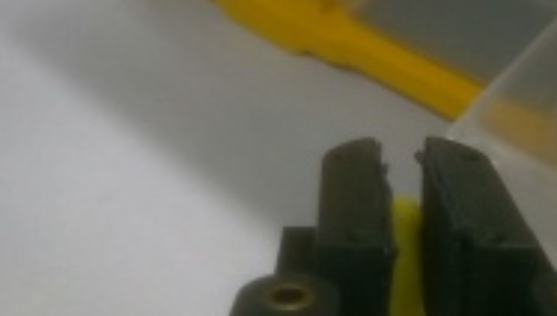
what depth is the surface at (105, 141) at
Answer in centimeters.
Depth: 29.3 centimeters.

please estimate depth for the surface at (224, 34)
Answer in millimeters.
That's 335 millimeters.

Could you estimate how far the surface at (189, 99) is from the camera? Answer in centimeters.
Estimated at 30.6 centimeters.

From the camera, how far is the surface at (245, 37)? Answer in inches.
Close to 13.0 inches.

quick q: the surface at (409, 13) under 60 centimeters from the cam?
Yes.

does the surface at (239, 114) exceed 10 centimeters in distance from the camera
Yes.

